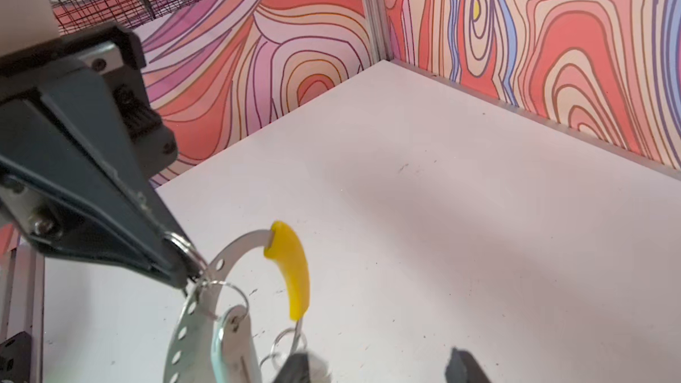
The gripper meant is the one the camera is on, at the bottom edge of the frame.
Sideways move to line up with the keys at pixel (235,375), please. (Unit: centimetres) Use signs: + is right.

-4.8

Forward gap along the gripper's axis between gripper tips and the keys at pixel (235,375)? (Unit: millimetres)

29

